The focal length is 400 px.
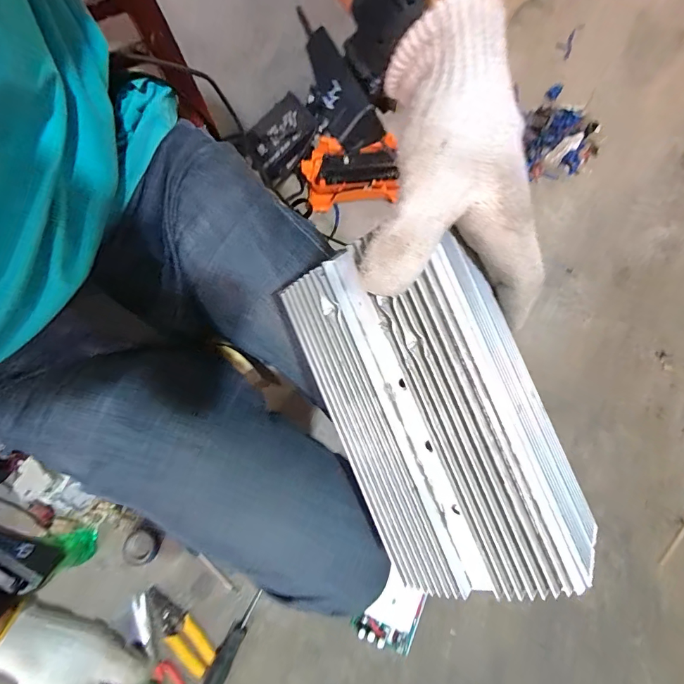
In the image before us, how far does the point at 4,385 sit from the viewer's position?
328mm

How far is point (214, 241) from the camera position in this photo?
34.6 centimetres

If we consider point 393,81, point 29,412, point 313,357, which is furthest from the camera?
point 29,412

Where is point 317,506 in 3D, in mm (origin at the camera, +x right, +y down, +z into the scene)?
(-19, 127, 310)

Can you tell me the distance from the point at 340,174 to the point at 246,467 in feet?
2.466

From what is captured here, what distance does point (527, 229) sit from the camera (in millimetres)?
212

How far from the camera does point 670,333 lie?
0.846 meters

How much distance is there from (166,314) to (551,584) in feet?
1.112

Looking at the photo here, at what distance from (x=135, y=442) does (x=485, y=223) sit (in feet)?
0.973

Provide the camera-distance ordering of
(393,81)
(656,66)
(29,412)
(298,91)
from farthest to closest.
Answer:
(656,66), (298,91), (29,412), (393,81)

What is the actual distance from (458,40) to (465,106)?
0.115 ft

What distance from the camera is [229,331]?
0.390 m

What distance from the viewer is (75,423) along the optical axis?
324 mm

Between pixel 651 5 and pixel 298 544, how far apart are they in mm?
1613

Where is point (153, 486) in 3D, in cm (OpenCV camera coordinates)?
(-14.8, 11.3, 31.4)

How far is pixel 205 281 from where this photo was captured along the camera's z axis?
357mm

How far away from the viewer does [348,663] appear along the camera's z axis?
0.654 m

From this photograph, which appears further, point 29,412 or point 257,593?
point 257,593

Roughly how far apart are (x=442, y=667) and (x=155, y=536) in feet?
1.775

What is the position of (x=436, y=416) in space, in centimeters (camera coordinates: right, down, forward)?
(5.4, 4.2, 22.7)

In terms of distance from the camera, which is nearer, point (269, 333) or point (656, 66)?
point (269, 333)

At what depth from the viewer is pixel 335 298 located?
24.9 centimetres
